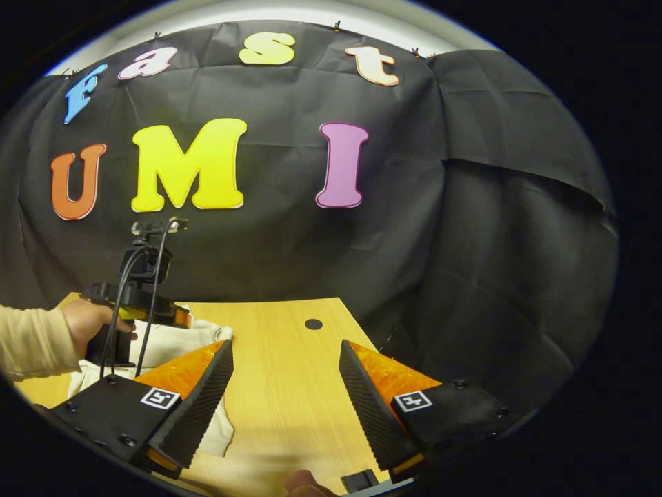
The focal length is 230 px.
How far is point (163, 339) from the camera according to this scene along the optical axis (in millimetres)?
414

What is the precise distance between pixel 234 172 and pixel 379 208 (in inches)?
20.49

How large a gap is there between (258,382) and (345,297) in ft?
1.80

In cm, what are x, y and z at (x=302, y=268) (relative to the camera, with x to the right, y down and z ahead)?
(-9.9, 7.8, 76.8)

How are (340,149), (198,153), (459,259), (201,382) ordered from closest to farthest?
(201,382) → (198,153) → (340,149) → (459,259)

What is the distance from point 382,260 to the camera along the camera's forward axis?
88.7 cm

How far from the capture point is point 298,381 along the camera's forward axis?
41.4 cm

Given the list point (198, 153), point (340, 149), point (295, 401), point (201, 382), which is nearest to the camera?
point (201, 382)

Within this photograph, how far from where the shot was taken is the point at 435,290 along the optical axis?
2.816ft

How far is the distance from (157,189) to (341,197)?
603 millimetres

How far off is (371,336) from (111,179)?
1.35 metres

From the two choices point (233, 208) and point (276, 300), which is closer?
point (233, 208)

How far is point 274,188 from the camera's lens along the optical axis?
2.109ft

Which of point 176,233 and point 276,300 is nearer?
point 176,233

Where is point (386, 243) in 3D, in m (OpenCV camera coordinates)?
(0.223, -0.024, 0.866)

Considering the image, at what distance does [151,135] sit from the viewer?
0.43 m

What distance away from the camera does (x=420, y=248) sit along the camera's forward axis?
908mm

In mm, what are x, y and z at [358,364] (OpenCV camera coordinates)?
(19, 75, 111)

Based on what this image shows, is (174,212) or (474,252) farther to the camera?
(474,252)

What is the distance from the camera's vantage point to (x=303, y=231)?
725 millimetres

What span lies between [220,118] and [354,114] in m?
0.45

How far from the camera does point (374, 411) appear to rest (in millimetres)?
73

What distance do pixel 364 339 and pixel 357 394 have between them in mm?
552
